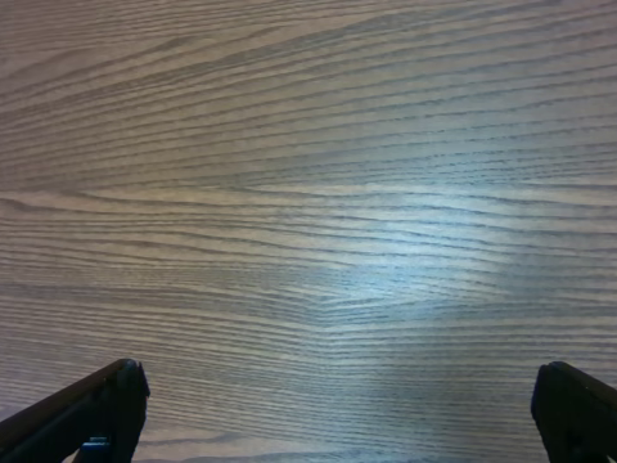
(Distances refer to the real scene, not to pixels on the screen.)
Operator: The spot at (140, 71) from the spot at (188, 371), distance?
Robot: 9.0 inches
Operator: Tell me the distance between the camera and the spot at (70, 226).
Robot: 13.1 inches
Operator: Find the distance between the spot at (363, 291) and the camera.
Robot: 10.3 inches
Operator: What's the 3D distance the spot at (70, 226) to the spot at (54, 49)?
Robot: 6.1 inches
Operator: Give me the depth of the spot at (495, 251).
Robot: 9.5 inches
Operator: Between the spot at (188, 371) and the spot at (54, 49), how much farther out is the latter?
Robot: 3.0 inches
